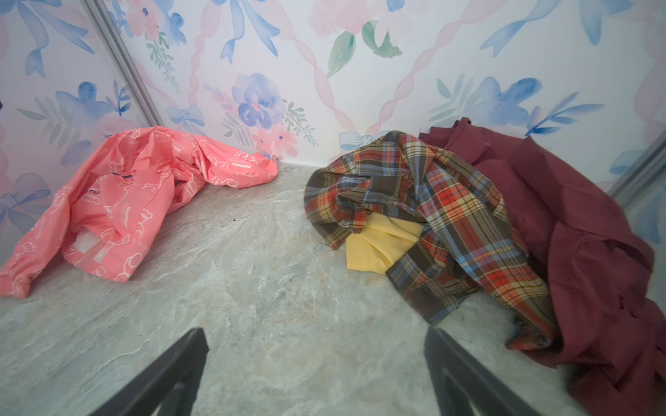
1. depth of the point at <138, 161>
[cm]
I'd estimate 54.2 cm.
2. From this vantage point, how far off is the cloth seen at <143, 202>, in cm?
46.2 cm or so.
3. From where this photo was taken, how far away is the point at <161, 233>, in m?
Its depth is about 0.515 m.
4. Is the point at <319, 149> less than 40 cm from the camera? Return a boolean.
false
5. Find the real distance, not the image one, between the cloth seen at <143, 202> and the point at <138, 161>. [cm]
I'd say 14.0 cm.
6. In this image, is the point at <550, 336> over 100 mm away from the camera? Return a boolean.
true
